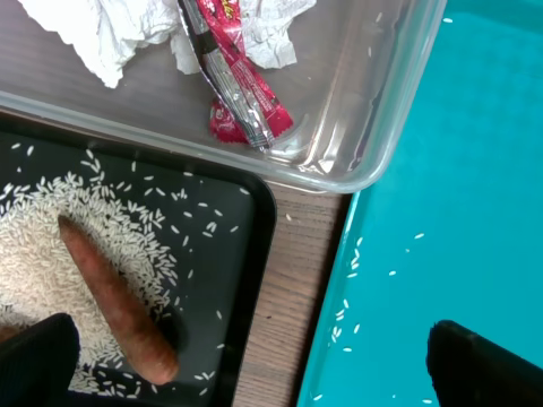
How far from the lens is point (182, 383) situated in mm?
259

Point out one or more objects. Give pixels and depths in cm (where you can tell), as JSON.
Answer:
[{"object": "orange-brown stick", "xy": [112, 299], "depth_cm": 22.5}, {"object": "clear tub", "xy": [372, 126]}, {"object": "crumpled napkin", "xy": [108, 28], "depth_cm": 19.5}, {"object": "red-and-white wrapper", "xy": [236, 95], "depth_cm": 20.3}, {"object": "black tray", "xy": [232, 249], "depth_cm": 25.3}]

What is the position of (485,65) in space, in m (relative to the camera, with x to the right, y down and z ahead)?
(0.148, -0.096, 0.258)

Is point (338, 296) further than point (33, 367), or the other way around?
point (338, 296)

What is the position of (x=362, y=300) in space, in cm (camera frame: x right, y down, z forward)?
(6.5, 6.9, 26.5)

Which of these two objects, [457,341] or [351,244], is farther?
[351,244]

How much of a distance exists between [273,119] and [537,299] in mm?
236

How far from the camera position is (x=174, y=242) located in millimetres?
247

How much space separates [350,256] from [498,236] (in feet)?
0.359

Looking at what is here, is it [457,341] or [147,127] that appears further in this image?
[147,127]

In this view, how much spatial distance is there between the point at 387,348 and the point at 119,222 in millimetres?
211

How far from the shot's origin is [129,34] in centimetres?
19.0

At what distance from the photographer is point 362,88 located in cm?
25.3

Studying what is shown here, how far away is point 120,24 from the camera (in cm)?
18.8

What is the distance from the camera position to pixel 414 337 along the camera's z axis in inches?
10.69

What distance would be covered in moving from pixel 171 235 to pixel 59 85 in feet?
0.404

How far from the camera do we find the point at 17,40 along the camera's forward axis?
0.229m

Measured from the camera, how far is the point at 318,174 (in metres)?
0.252
